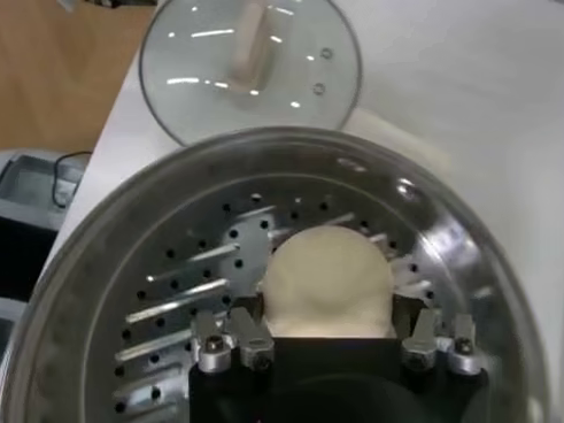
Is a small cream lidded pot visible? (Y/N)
N.
Can you tell me whether pixel column 557, row 383 or pixel column 192, row 22 is closer to the camera?
Pixel column 557, row 383.
Which one's nearer, the baozi or pixel column 528, row 269? If something is missing from the image, reply 'N/A'.
The baozi.
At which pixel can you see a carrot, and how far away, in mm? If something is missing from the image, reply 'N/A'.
N/A
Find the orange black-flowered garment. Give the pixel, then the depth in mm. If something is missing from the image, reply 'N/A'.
N/A
Find a perforated tray and give the pixel. If something is missing from the image, reply 'N/A'.
column 168, row 310
